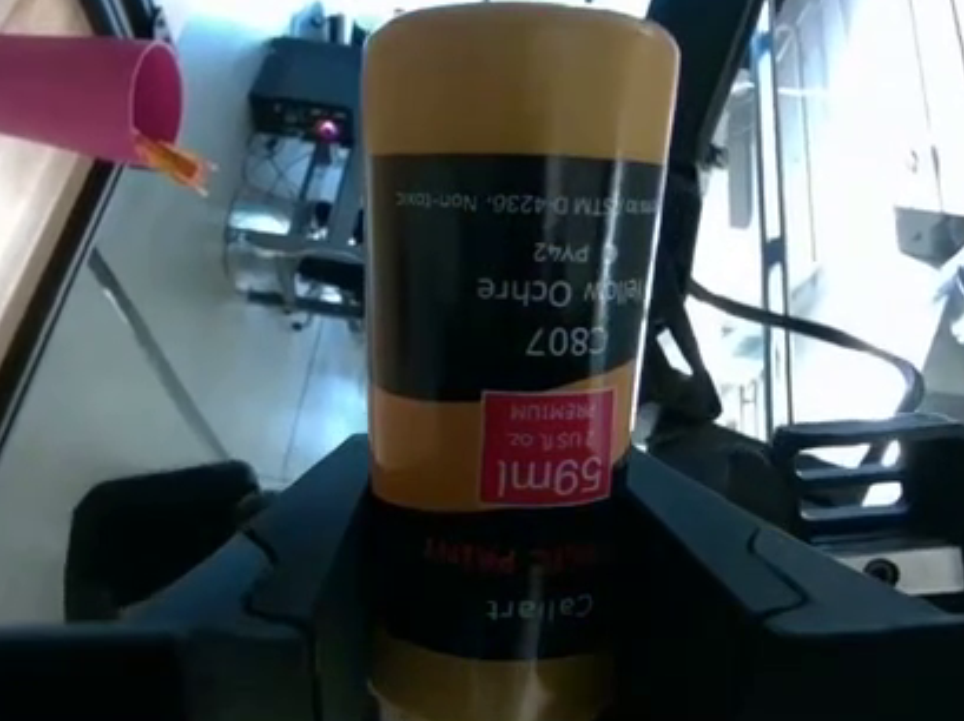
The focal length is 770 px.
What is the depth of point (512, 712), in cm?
8.3
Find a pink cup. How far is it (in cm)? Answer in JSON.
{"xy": [64, 90], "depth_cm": 43.8}
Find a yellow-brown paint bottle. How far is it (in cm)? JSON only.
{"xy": [514, 90], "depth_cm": 7.3}
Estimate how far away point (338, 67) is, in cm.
345.1
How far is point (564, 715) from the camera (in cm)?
8.4
